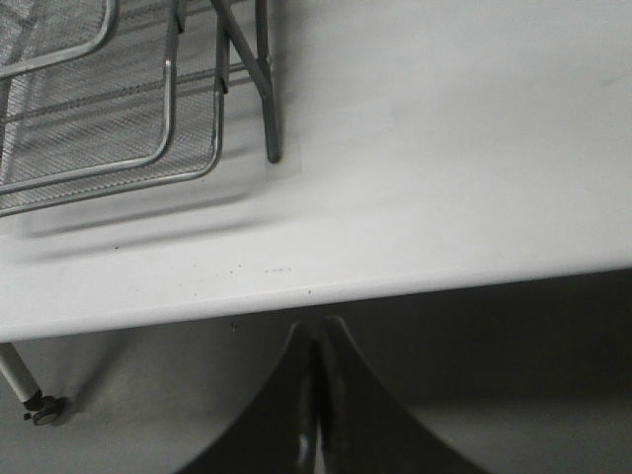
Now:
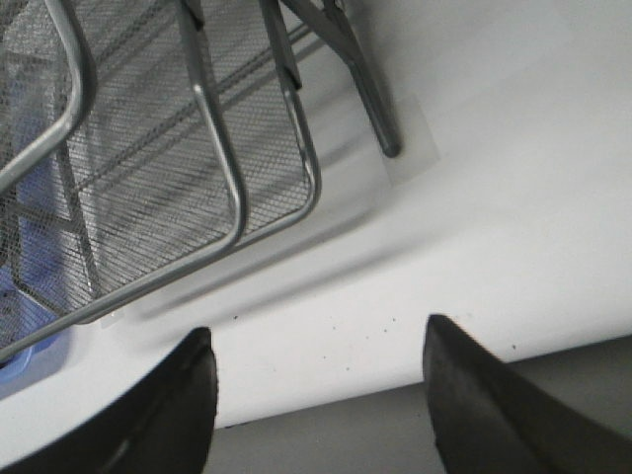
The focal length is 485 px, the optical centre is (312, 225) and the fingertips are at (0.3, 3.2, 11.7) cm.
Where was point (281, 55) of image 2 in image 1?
[221, 69]
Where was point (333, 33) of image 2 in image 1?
[258, 74]
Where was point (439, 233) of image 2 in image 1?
[287, 216]
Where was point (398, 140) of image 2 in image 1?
[279, 153]
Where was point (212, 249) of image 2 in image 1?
[130, 163]
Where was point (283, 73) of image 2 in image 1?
[219, 81]
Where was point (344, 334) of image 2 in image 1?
[200, 270]
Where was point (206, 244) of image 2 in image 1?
[124, 159]
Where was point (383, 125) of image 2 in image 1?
[272, 141]
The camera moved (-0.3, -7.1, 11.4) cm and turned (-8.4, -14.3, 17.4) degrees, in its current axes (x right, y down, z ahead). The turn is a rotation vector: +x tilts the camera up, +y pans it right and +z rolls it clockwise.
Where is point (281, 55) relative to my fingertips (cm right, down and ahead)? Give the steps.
Match in image 1: (221, 69)
Lens distortion: small
Corrected for the turn = (221, 69) rotated by (8.4, 14.3, -17.4) degrees = (285, 10)
Parallax in y = 10 - 55 = -45 px
Pixels from centre = 10 - 225 = -215 px
Depth = (focal length · move down - pixels from centre · move ahead) / parallax = (485 · (-7.1) - (-215) · 11.4) / (-45) = (-3443.5 - (-2451)) / (-45) = -992.5 / (-45) = 22.1 cm
Right of the camera = (x - centre x) · depth / focal length = (281 - 312) · 22.1 / 485 = -1.4 cm
Down from the camera = (y - centre y) · depth / focal length = (55 - 225) · 22.1 / 485 = -7.7 cm
From the fingertips = (right, down, depth) - fingertips = (-1.4, -7.7, 22.1) - (0.3, 3.2, 11.7) = (-1.7, -10.9, 10.4) cm
Between the fingers? no
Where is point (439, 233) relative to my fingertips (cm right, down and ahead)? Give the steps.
Match in image 1: (287, 216)
Lens distortion: small
Corrected for the turn = (287, 216) rotated by (8.4, 14.3, -17.4) degrees = (395, 134)
Parallax in y = 134 - 233 = -99 px
Pixels from centre = 134 - 225 = -91 px
Depth = (focal length · move down - pixels from centre · move ahead) / parallax = (485 · (-7.1) - (-91) · 11.4) / (-99) = (-3443.5 - (-1037.4)) / (-99) = -2406.1 / (-99) = 24.3 cm
Right of the camera = (x - centre x) · depth / focal length = (439 - 312) · 24.3 / 485 = 6.4 cm
Down from the camera = (y - centre y) · depth / focal length = (233 - 225) · 24.3 / 485 = 0.4 cm
From the fingertips = (right, down, depth) - fingertips = (6.4, 0.4, 24.3) - (0.3, 3.2, 11.7) = (6.1, -2.8, 12.6) cm
Between the fingers? no
